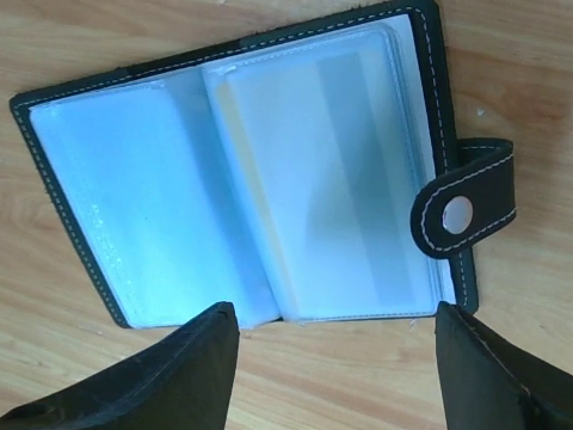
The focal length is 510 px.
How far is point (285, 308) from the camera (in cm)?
19.4
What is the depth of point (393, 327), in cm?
19.5
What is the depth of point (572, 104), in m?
0.140
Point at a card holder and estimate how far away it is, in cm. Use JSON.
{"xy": [257, 178], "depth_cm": 17.0}
